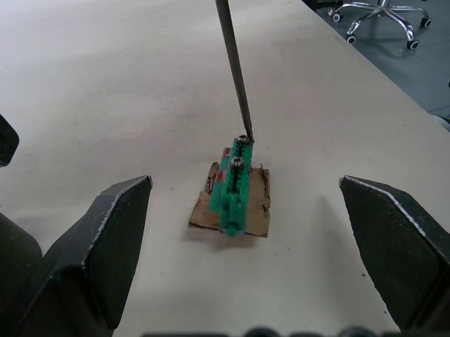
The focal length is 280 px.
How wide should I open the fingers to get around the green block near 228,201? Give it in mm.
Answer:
13 mm
